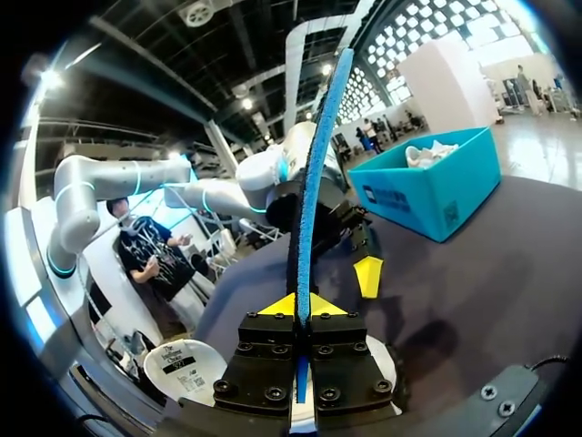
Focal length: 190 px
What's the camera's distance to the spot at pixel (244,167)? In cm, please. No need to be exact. 37 centimeters
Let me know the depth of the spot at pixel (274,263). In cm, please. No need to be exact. 63 centimeters
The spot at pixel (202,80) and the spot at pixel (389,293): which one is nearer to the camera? the spot at pixel (389,293)
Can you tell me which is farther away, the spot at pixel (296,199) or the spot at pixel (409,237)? the spot at pixel (409,237)
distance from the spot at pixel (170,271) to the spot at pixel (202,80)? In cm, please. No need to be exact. 530 centimeters
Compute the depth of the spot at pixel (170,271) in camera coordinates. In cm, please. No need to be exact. 115 centimeters
